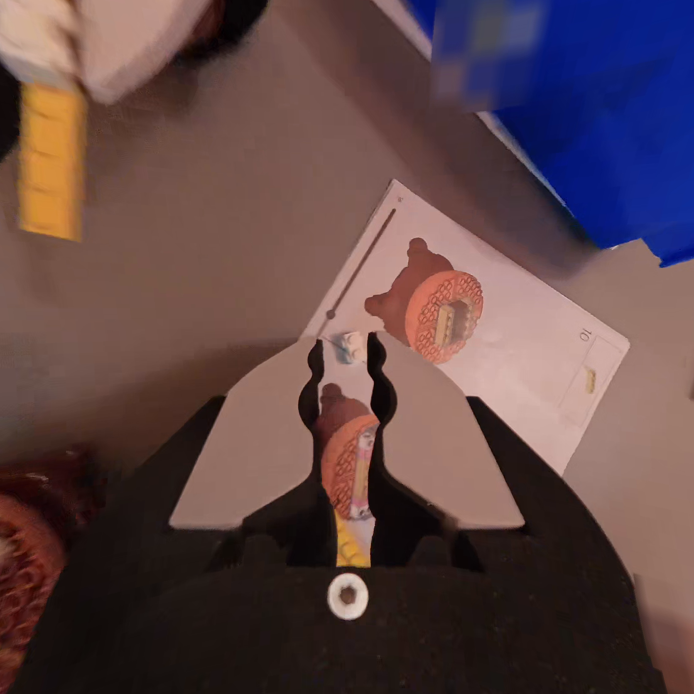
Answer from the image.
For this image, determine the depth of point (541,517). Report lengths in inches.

2.4 inches

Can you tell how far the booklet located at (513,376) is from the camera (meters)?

0.196 meters

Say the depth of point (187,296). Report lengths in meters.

0.175 meters

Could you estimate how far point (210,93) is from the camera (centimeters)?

18.4 centimeters

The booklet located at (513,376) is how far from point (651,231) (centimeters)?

9.6 centimeters

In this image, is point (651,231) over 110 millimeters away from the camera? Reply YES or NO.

YES

